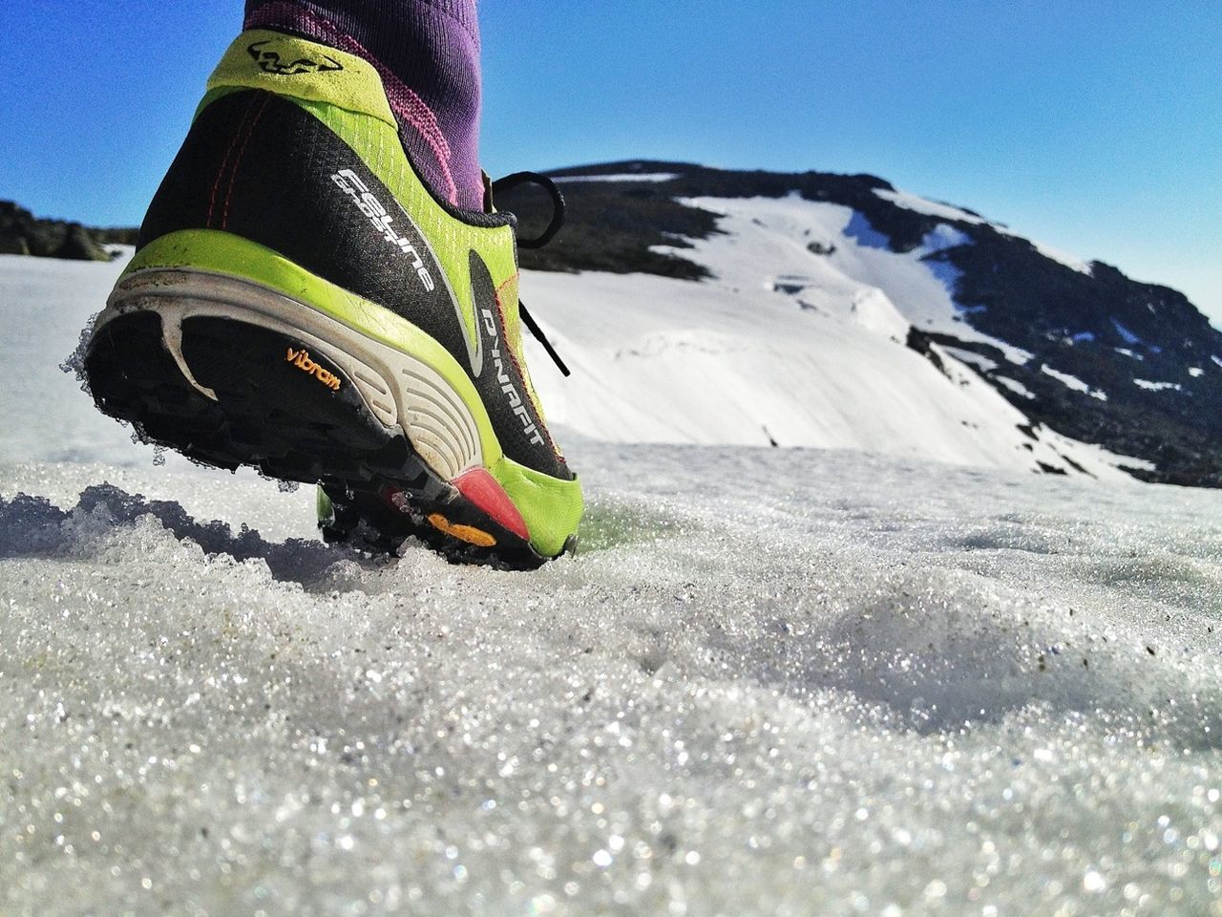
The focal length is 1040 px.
Between pixel [1207, 712] and the white midsole, the one that comes first in depth is pixel [1207, 712].
The running shoe lies at roughly 373 mm from the camera.
The z-distance from the camera to the rubber outsole is 373 mm.
Pixel [981, 642] is more remote from the camera than pixel [7, 747] by 76 mm.
The distance from the camera to pixel [129, 300] is 362 mm.
